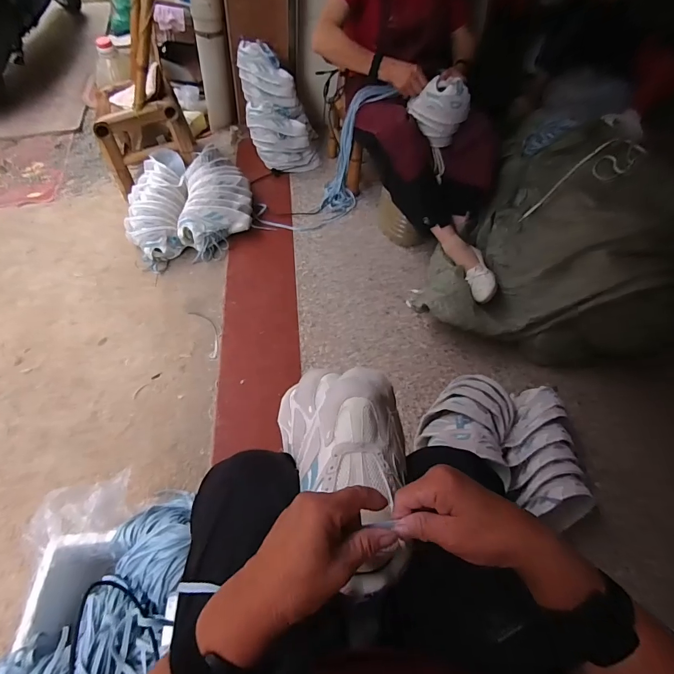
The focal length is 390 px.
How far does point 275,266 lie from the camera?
1231mm

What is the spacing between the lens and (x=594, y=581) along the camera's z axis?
0.277 metres

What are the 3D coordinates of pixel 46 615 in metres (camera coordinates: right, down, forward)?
(-0.468, 0.449, 0.622)

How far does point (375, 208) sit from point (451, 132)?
407mm

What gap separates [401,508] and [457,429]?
50.1 centimetres

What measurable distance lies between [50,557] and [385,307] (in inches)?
37.27

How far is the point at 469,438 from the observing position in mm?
773

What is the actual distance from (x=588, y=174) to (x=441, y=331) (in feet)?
1.943

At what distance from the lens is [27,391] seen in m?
1.023

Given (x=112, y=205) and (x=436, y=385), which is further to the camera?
(x=112, y=205)

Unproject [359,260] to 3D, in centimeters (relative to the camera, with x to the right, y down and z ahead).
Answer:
(7.6, -25.2, 127.8)

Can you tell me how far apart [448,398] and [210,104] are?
5.200 feet

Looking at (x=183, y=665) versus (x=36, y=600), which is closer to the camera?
(x=183, y=665)

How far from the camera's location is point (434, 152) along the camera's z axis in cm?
109.4

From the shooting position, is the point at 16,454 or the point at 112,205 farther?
the point at 112,205

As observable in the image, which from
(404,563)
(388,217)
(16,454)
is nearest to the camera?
(404,563)

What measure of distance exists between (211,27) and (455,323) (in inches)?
55.48

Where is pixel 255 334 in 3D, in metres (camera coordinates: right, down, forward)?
(-0.230, -0.006, 1.097)

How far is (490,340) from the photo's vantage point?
108.4 centimetres

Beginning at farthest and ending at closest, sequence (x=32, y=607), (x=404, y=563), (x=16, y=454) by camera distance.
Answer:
(x=16, y=454) → (x=32, y=607) → (x=404, y=563)

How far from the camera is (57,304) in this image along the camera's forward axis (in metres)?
1.174

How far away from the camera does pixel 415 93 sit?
105.4cm

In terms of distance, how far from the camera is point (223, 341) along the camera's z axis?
1.079 metres
